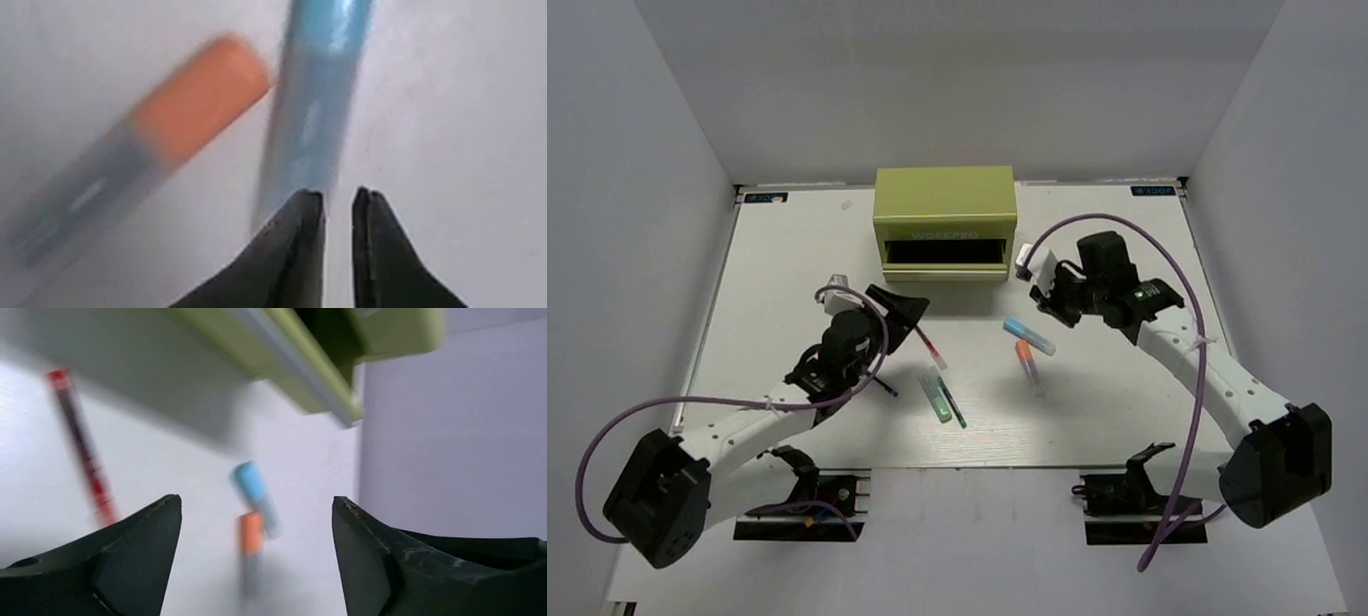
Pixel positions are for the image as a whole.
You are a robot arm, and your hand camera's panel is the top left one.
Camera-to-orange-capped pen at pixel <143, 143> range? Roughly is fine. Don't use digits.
twenty-eight centimetres
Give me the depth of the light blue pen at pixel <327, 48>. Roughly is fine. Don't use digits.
twenty-nine centimetres
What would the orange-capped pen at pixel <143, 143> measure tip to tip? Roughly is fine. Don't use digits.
ten centimetres
